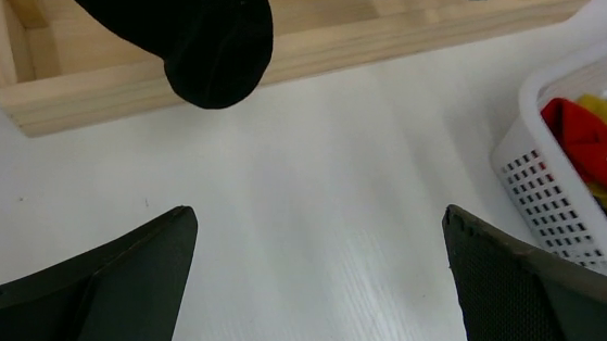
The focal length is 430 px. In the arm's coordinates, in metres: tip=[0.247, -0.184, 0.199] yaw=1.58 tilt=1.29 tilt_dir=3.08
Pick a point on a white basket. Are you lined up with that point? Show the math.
White basket: at (568, 222)
Where the gripper would land, going straight down: (259, 286)
Error right in the image ≈ 0.227 m
Error up in the image ≈ 0.046 m
Image right, in the arm's axes = (cos(yaw), sin(yaw)) = (cos(1.58), sin(1.58)) = (-0.009, 1.000)
Image up, in the arm's axes = (-sin(yaw), cos(yaw)) = (-1.000, -0.009)
Move = error right × image right + error up × image up = 0.227 × (-0.009, 1.000) + 0.046 × (-1.000, -0.009) = (-0.048, 0.227) m
New position = tip + move = (0.247, -0.184) + (-0.048, 0.227) = (0.199, 0.043) m
Distance to move = √((-0.048)² + 0.227²) = 0.232 m
Lined up (within 0.02 m)? 0.232 ≥ 0.02, so no
